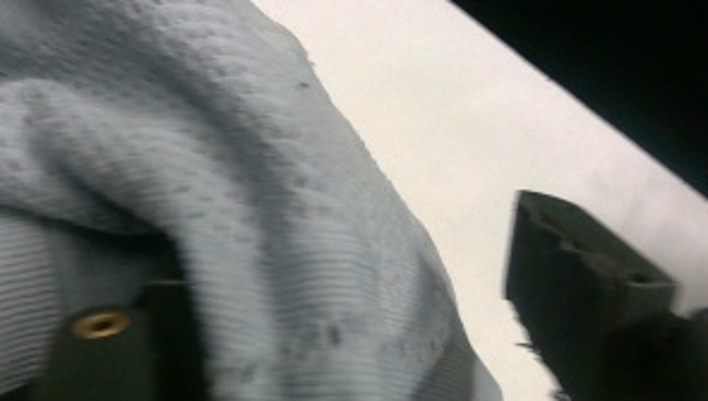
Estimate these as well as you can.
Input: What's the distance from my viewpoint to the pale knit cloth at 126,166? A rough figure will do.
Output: About 0.09m
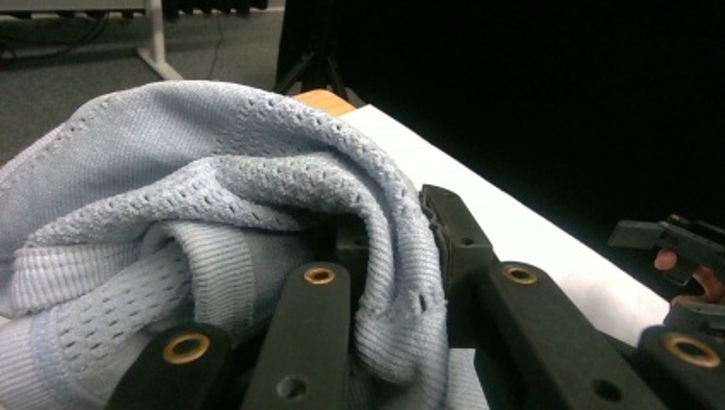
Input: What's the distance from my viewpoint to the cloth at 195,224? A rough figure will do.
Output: About 0.09m
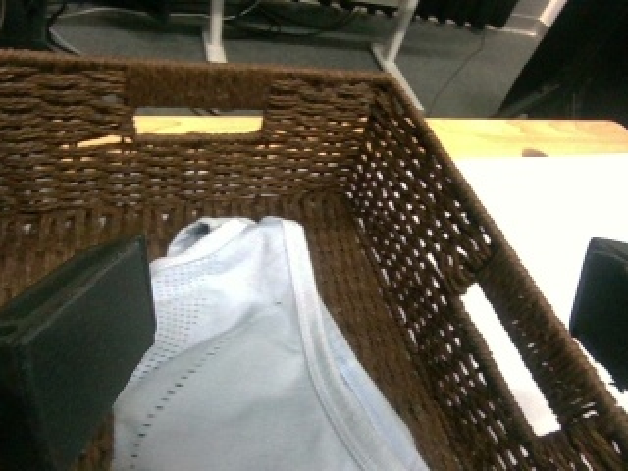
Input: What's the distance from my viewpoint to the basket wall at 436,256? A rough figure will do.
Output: About 0.26m
